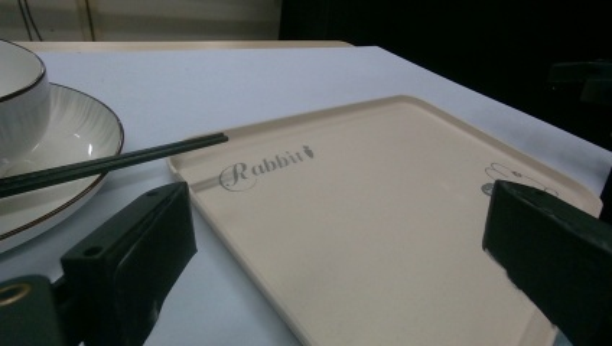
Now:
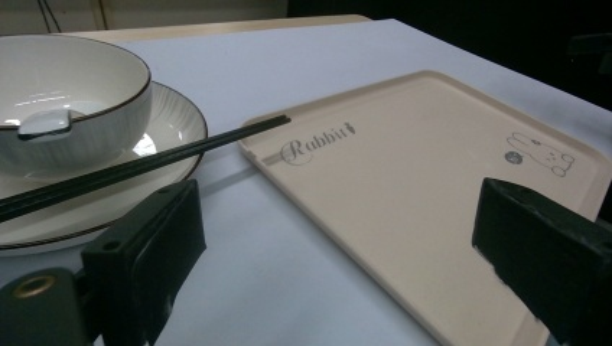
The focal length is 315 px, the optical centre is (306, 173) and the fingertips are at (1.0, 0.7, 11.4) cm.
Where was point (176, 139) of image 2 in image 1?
[84, 152]
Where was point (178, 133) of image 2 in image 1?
[88, 146]
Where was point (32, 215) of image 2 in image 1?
out of view
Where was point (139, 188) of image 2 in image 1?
[20, 213]
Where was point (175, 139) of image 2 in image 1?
[82, 152]
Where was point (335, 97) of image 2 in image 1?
[296, 118]
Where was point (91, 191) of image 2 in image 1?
out of view
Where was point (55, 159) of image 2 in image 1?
out of view
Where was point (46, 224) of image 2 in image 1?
out of view
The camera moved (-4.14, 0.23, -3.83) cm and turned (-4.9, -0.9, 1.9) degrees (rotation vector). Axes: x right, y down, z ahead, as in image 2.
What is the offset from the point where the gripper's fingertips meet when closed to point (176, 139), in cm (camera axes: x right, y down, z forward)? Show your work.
In image 1: (84, 152)
Lens distortion: small
Without the rotation = (84, 152) rotated by (4.9, 0.9, -1.9) degrees = (88, 132)
Disparity in x = 88 - 176 = -88 px
Pixels from centre = 88 - 306 = -218 px
Depth = (focal length × move right - pixels from centre × move ahead) / disparity = (315 × (-4.14) - (-218) × (-3.83)) / (-88) = (-1304.1 - 834.94) / (-88) = -2139.04 / (-88) = 24.3 cm
Right of the camera = (x - centre x) × depth / focal length = (176 - 306) × 24.3 / 315 = -10.0 cm
Down from the camera = (y - centre y) × depth / focal length = (139 - 173) × 24.3 / 315 = -2.6 cm
Offset = (right, down, depth) - fingertips = (-10.0, -2.6, 24.3) - (1.0, 0.7, 11.4) = (-11.0, -3.3, 12.9) cm
Between the fingers? no
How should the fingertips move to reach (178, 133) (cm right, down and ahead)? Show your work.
In image 1: (88, 146)
Lens distortion: small
Without the rotation = (88, 146) rotated by (4.9, 0.9, -1.9) degrees = (92, 126)
Disparity in x = 92 - 178 = -86 px
Pixels from centre = 92 - 306 = -214 px
Depth = (focal length × move right - pixels from centre × move ahead) / disparity = (315 × (-4.14) - (-214) × (-3.83)) / (-86) = (-1304.1 - 819.62) / (-86) = -2123.72 / (-86) = 24.7 cm
Right of the camera = (x - centre x) × depth / focal length = (178 - 306) × 24.7 / 315 = -10.0 cm
Down from the camera = (y - centre y) × depth / focal length = (133 - 173) × 24.7 / 315 = -3.1 cm
Offset = (right, down, depth) - fingertips = (-10.0, -3.1, 24.7) - (1.0, 0.7, 11.4) = (-11.0, -3.8, 13.3) cm
Between the fingers? no
